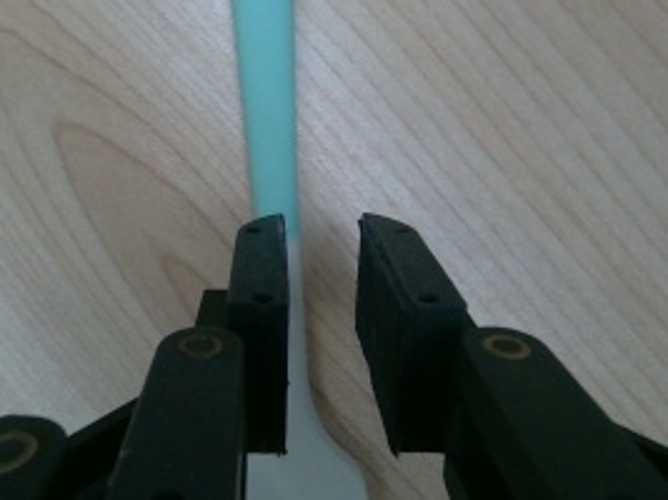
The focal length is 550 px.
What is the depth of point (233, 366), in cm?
6.6
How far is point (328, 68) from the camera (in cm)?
12.7
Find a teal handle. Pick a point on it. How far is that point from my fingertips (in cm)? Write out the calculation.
Where the fingertips would meet: pixel (319, 256), depth ≈ 11.2 cm
Teal handle: pixel (263, 96), depth ≈ 12.3 cm
Ahead = object depth - fingertip depth = 12.3 - 11.2 = 1.1 cm
Right of the fingertips ≈ -1.2 cm
Down from the fingertips ≈ -3.6 cm
Distance = √(ahead² + right² + down²) = √(1.1² + (-1.2)² + (-3.6)²) = 4.0 cm
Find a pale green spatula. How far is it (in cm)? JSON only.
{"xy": [306, 483], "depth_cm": 12.6}
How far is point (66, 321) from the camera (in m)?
0.126
